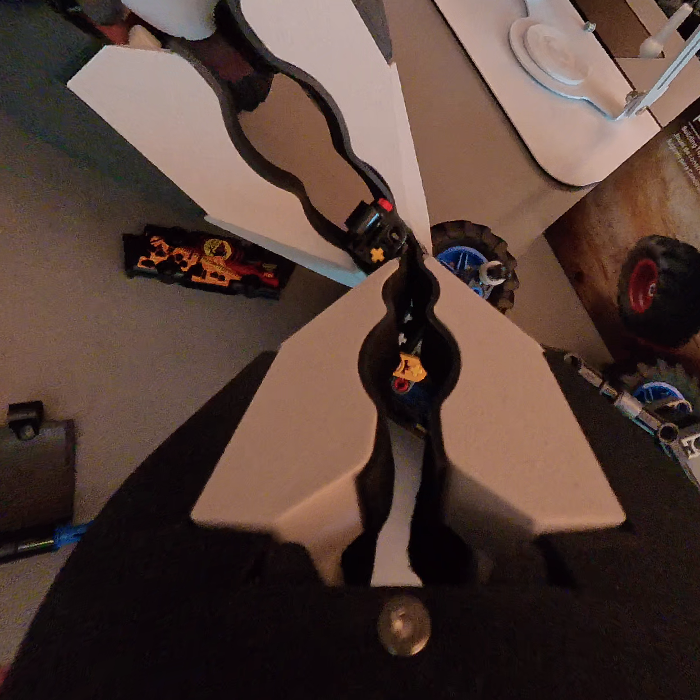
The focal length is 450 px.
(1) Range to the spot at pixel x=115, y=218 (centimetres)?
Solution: 19.7cm
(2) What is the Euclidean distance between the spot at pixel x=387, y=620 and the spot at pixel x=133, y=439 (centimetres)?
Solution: 14.3cm
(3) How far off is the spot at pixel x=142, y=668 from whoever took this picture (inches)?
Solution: 2.1in
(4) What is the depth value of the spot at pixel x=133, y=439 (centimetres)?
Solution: 17.4cm
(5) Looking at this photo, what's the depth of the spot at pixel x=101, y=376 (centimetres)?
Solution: 17.7cm
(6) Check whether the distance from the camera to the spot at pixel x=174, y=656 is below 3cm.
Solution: No
